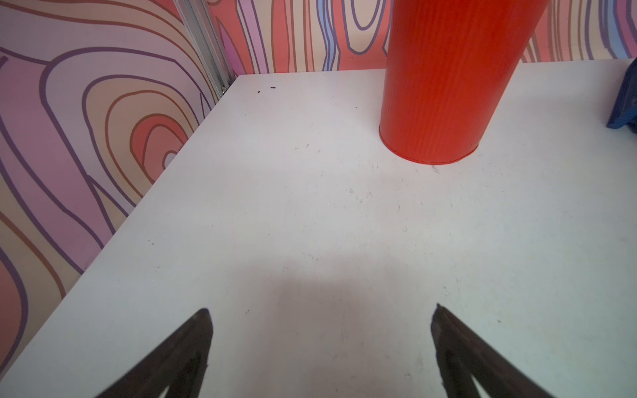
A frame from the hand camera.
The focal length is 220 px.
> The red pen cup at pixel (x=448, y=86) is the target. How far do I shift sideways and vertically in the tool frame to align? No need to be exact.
10 cm right and 8 cm up
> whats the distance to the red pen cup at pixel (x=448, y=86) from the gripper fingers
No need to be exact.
around 18 cm
